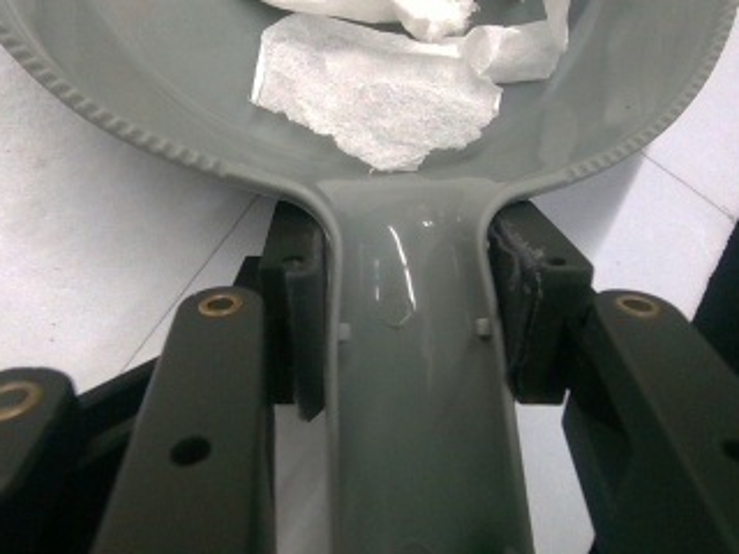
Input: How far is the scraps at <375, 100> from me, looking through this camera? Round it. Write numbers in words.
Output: eleven centimetres
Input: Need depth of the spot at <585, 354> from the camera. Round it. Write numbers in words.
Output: seven centimetres
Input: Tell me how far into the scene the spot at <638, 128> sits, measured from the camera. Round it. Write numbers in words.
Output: ten centimetres
